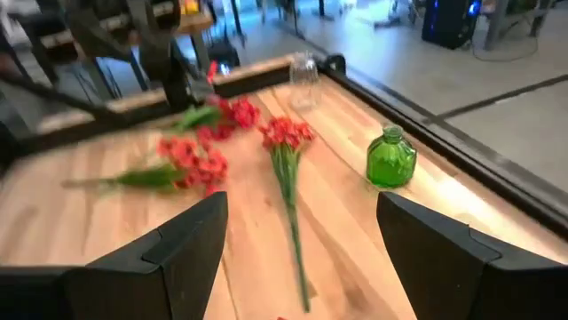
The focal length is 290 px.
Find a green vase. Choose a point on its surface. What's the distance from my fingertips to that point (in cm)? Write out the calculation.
Where the fingertips would meet: at (310, 206), depth ≈ 10.9 cm
Green vase: at (391, 152), depth ≈ 34.9 cm
Forward = object depth - fingertip depth = 34.9 - 10.9 = 24.0 cm
Right of the fingertips ≈ 12.3 cm
Down from the fingertips ≈ -2.4 cm
Distance = √(forward² + right² + down²) = √(24.0² + 12.3² + (-2.4)²) = 27.1 cm
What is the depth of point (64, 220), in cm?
39.5
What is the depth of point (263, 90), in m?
0.622
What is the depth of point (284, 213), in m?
0.365
